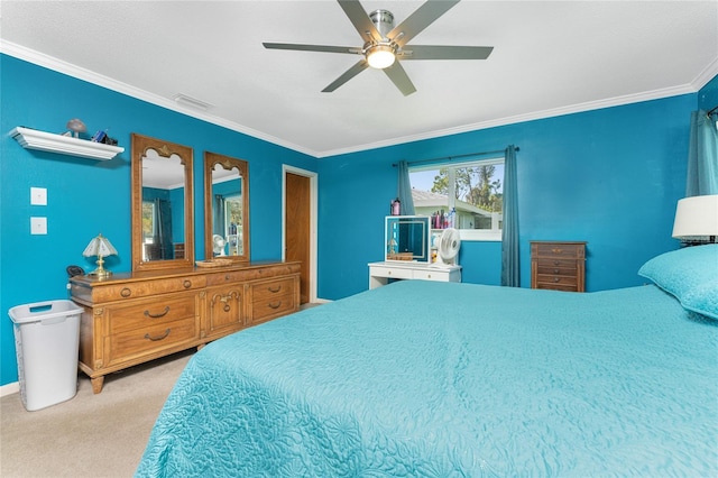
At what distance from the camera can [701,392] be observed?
0.60 m

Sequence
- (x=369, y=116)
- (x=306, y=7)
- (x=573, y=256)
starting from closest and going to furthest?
1. (x=306, y=7)
2. (x=573, y=256)
3. (x=369, y=116)

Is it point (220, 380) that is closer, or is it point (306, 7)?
point (220, 380)

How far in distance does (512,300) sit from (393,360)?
3.42ft

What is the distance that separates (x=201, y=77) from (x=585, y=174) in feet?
12.8

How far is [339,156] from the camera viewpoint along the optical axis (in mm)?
4715

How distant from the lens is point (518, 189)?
3.35 meters

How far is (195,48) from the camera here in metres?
2.14

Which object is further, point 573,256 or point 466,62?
point 573,256

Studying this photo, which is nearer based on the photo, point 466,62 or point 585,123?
point 466,62

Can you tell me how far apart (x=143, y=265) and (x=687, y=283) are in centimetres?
372

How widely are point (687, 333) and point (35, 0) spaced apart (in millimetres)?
3497

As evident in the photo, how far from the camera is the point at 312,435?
26.0 inches

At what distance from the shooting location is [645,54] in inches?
85.5

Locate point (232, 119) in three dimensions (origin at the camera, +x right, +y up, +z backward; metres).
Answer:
(-1.54, 1.46, -3.49)

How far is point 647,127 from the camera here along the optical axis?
2.77 m

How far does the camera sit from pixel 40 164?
2.24 metres

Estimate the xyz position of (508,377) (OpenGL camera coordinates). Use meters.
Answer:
(0.37, -0.34, -0.71)

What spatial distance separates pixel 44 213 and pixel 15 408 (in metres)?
1.39

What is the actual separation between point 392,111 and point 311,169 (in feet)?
6.51

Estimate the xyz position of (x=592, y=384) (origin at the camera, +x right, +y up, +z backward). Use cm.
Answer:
(54, -34, -66)

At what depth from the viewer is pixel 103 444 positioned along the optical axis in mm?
1601

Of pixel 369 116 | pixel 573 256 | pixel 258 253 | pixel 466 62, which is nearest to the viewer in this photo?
pixel 466 62
